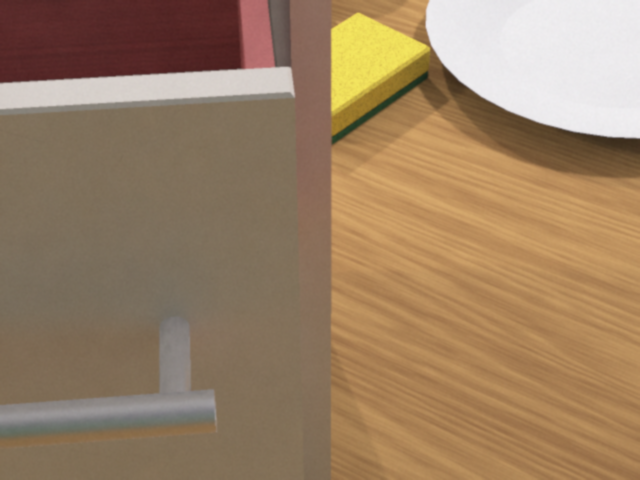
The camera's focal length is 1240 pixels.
closer to camera: pixel (118, 61) or pixel (2, 273)?
Pixel (2, 273).
closer to camera: pixel (319, 379) or pixel (242, 293)?
Pixel (242, 293).
closer to camera: pixel (166, 460) or pixel (108, 227)?
Pixel (108, 227).
Say how far pixel (629, 135) is from pixel (2, 273). In inches, please. A rough figure will do.
21 in.
What's the distance between pixel (118, 61) and pixel (166, 460), in inches? A rough figure will do.
6 in.
